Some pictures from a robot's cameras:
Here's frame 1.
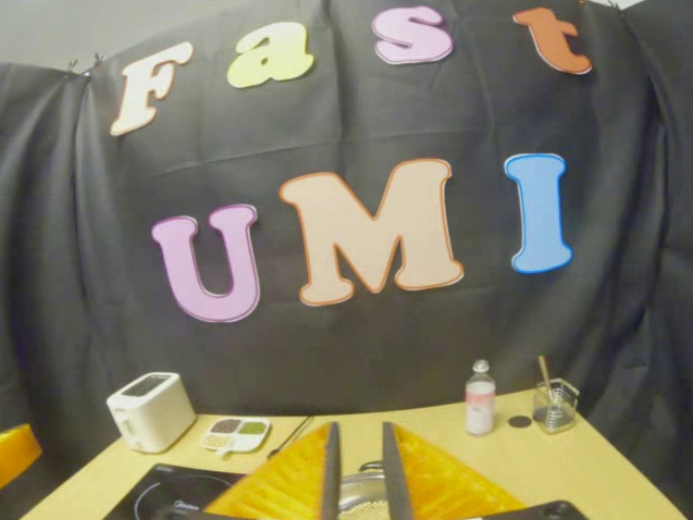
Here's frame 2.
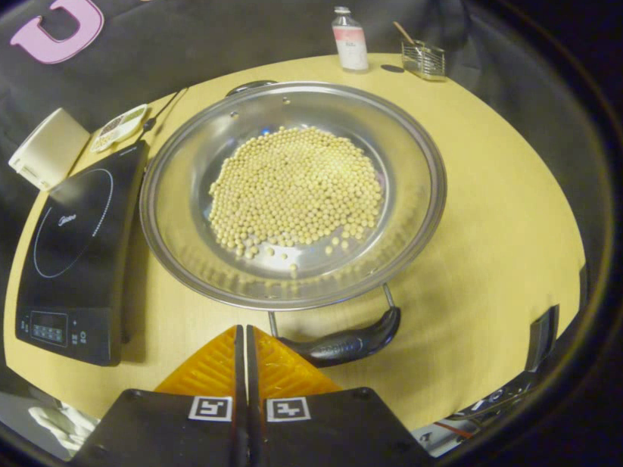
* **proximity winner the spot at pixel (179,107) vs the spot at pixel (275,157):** The spot at pixel (275,157).
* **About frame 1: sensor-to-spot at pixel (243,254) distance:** 79.0cm.
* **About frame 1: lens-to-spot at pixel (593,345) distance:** 72.6cm.
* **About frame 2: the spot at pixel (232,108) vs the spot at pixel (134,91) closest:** The spot at pixel (232,108).
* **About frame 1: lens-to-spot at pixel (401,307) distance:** 76.7cm.
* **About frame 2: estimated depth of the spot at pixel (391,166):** 24.3cm.
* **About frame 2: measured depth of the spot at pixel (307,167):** 27.0cm.
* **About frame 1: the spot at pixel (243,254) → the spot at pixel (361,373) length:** 42.5cm.
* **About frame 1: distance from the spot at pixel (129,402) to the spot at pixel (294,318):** 47.0cm.
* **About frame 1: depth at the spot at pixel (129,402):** 63.4cm.
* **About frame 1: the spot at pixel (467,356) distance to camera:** 76.3cm.
